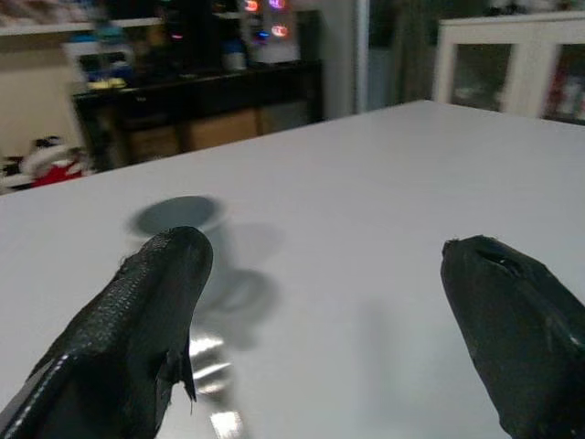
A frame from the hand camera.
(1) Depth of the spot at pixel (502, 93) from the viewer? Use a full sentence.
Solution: The spot at pixel (502, 93) appears at a camera distance of 122.3 cm.
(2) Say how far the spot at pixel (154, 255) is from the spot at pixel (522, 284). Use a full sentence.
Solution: The spot at pixel (154, 255) and the spot at pixel (522, 284) sit about 7.3 cm from each other.
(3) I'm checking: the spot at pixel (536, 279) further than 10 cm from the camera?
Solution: no
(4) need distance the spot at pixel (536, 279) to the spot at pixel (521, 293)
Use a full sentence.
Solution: The distance separating the spot at pixel (536, 279) and the spot at pixel (521, 293) is roughly 0.5 cm.
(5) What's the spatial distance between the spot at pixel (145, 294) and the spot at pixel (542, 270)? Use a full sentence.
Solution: The straight-line distance between the spot at pixel (145, 294) and the spot at pixel (542, 270) is 7.6 cm.
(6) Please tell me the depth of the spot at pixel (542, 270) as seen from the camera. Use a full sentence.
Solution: Seen from the camera, the spot at pixel (542, 270) lies at a depth of 7.4 cm.
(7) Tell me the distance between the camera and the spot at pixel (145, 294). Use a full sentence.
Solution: The estimated depth of the spot at pixel (145, 294) from the camera is 6.7 cm.
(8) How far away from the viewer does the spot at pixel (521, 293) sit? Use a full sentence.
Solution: The distance from the camera to the spot at pixel (521, 293) is 7.0 cm.
